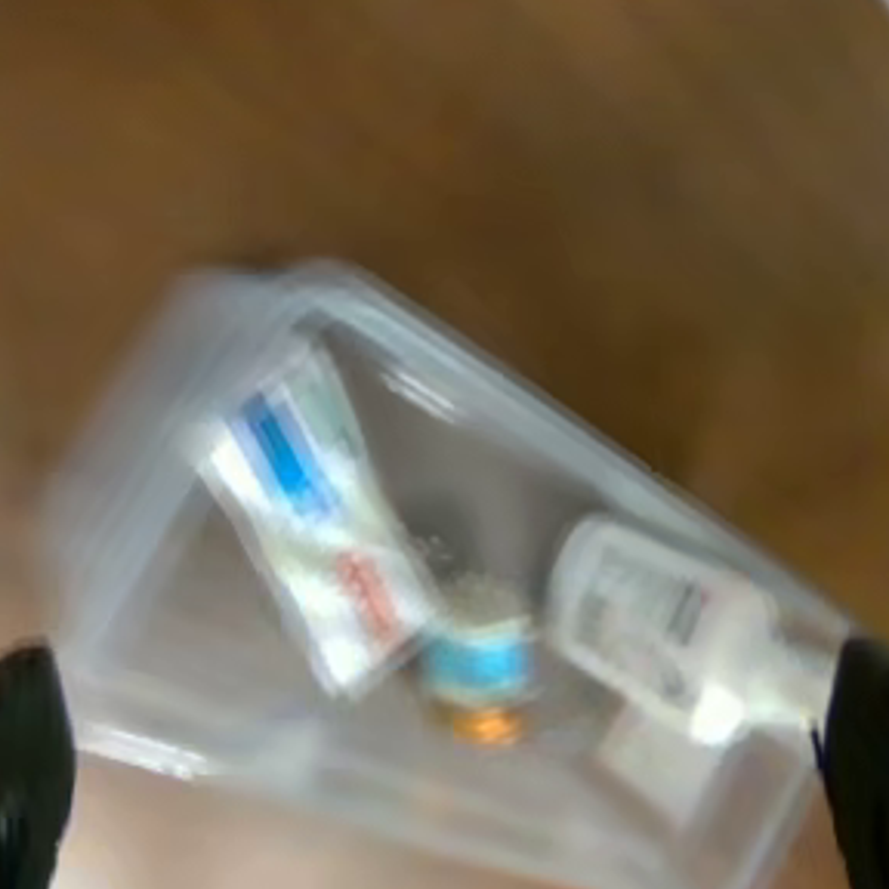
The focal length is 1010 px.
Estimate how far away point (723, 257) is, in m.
0.474
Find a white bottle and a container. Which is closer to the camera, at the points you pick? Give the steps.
White bottle: pixel (662, 618), depth ≈ 39.2 cm
Container: pixel (609, 804), depth ≈ 47.2 cm
Depths: 39.2 < 47.2
Closer to the camera: white bottle
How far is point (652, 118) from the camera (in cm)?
43.4
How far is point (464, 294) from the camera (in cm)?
39.8
